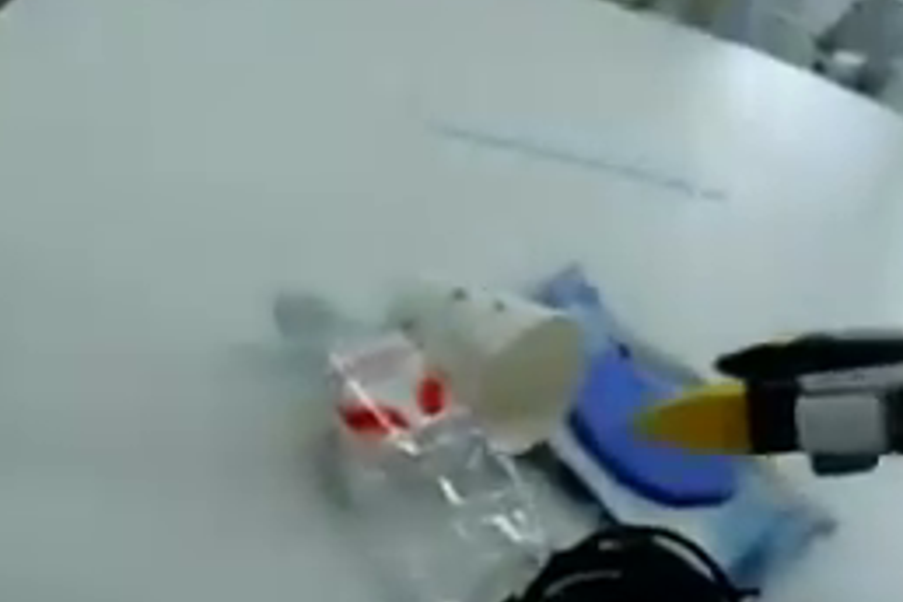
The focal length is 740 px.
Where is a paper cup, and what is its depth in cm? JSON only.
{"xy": [505, 351], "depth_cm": 30.8}
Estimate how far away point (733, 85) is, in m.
0.981
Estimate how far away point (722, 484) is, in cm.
38.1
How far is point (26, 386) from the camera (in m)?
0.277
